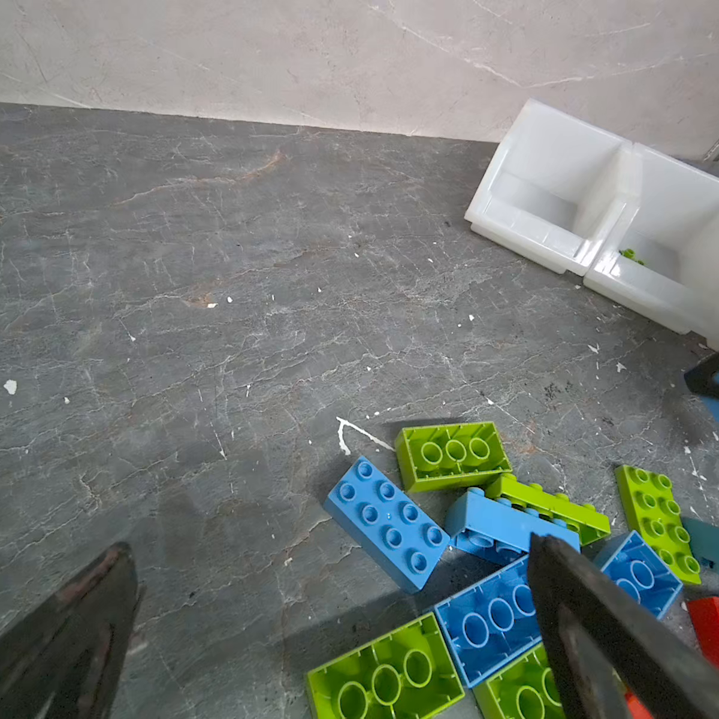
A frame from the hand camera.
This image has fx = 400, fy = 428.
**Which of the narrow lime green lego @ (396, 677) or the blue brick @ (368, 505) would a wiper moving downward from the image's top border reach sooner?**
the blue brick

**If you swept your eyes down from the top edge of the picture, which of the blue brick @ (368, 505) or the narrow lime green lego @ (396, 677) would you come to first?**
the blue brick

